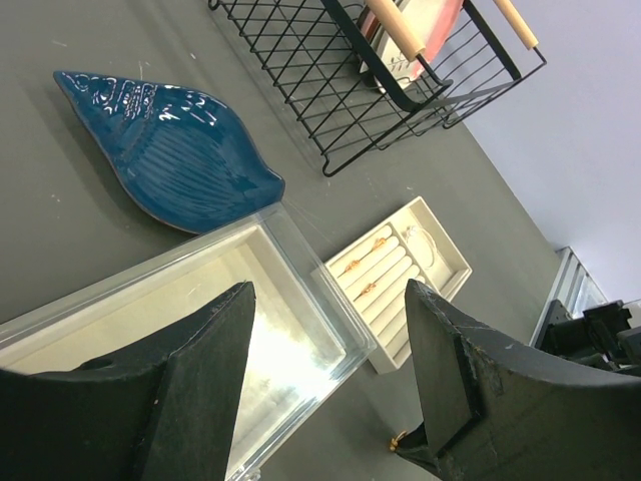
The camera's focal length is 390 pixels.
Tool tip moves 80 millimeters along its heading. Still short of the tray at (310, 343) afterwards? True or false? false
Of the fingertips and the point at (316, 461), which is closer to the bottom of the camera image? the point at (316, 461)
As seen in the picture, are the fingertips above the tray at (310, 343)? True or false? true
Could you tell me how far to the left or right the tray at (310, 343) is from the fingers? left 14 millimeters
